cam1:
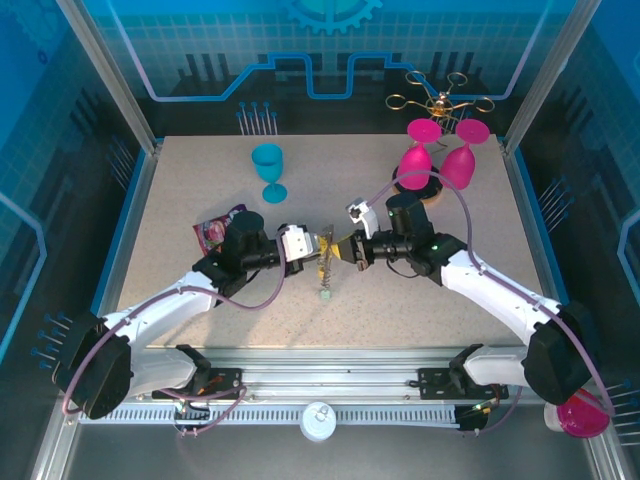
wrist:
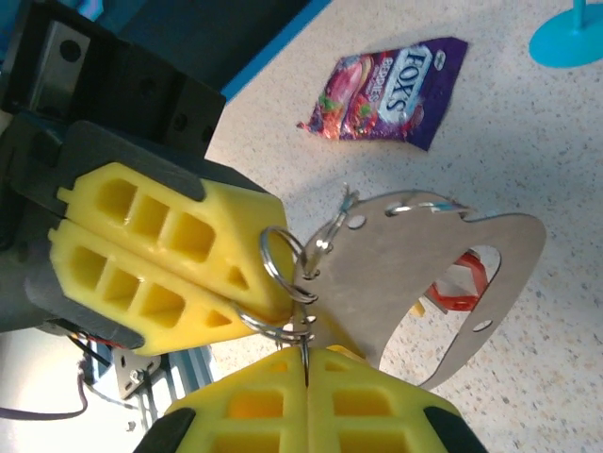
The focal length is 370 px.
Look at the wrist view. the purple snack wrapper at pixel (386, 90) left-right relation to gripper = Right
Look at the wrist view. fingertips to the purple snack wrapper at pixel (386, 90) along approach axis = 33.4 cm
